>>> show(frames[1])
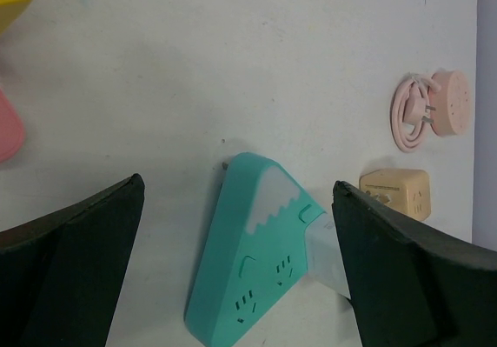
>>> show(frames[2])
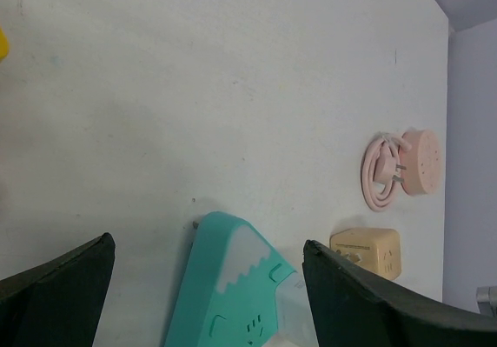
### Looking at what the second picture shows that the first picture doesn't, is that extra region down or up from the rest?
up

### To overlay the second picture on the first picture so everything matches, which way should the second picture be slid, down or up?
up

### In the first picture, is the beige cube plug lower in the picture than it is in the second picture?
no

